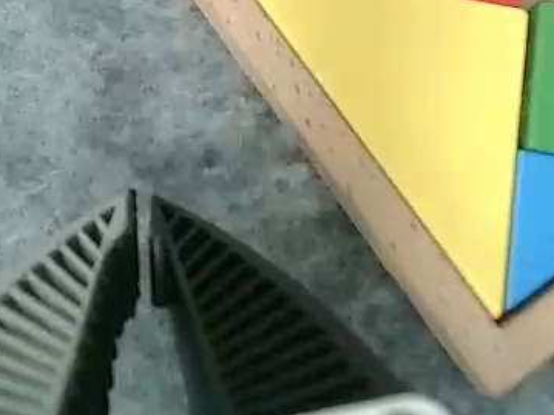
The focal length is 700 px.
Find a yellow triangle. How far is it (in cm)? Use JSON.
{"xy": [420, 68], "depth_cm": 15.4}
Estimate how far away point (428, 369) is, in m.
0.146
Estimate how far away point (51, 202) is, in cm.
15.6
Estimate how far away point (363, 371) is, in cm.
8.6
